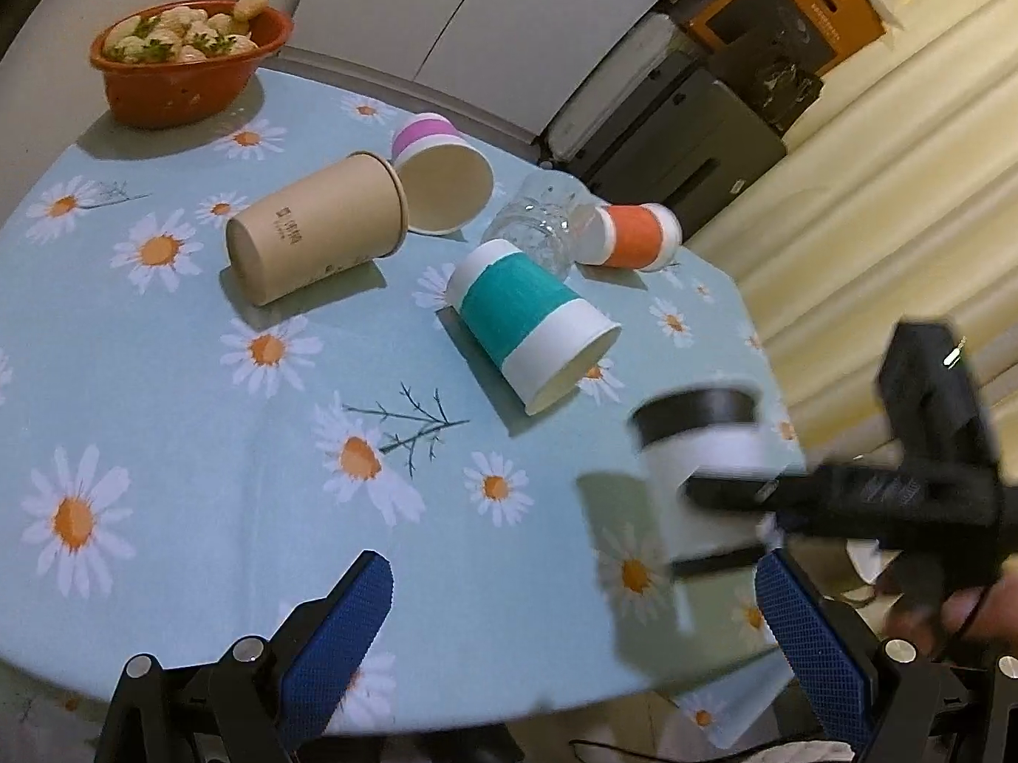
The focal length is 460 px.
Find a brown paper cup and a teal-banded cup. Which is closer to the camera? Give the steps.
Brown paper cup: at (343, 216), depth: about 18.9 cm
Teal-banded cup: at (539, 332), depth: about 23.4 cm
Compare the depths: 18.9 < 23.4
Closer to the camera: brown paper cup
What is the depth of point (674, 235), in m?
0.402
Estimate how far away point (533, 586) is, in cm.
22.6
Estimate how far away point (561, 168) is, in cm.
130.2
